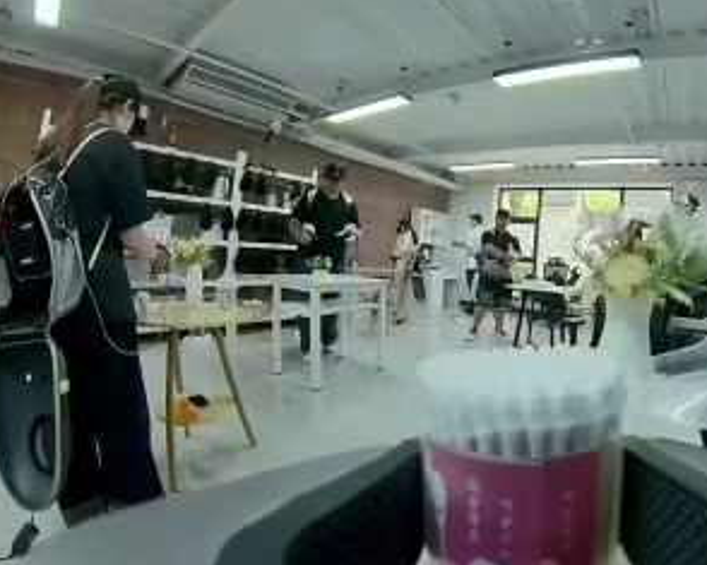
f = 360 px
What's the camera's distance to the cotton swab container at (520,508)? about 6 cm
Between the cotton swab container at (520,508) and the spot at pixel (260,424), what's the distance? about 234 cm
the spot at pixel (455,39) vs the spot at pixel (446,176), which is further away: the spot at pixel (446,176)
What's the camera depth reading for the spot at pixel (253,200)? about 434 cm
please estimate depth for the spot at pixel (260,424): about 220 cm
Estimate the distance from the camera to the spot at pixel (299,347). about 387 cm
